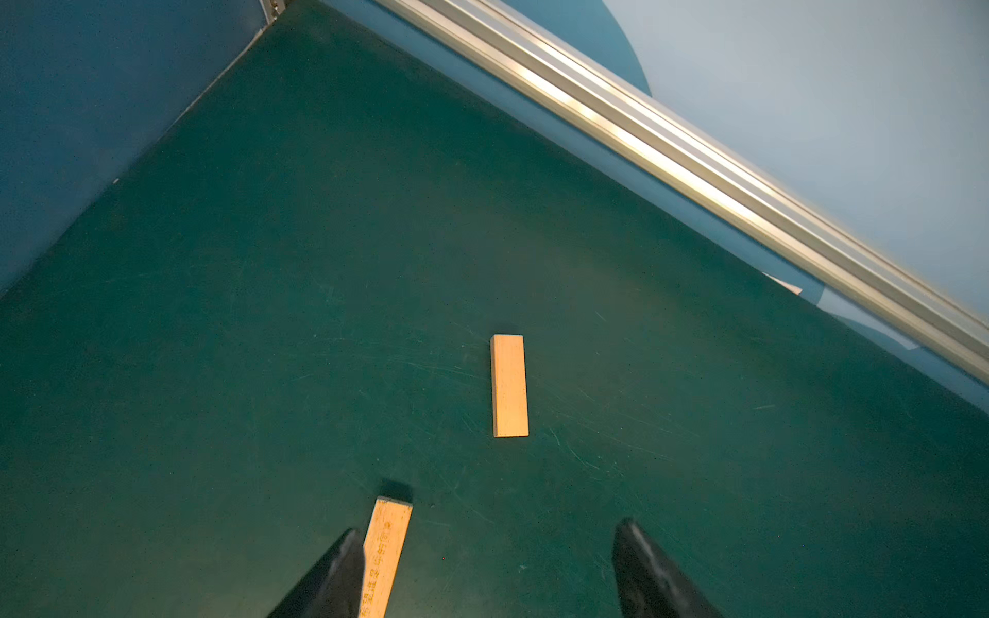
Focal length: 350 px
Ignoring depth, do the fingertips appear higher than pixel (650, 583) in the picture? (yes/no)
yes
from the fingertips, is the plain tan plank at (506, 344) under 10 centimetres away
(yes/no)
no
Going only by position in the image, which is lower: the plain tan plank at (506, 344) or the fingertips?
the fingertips
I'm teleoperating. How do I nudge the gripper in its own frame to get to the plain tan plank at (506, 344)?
right: 1.9 centimetres / down: 4.1 centimetres / forward: 18.6 centimetres
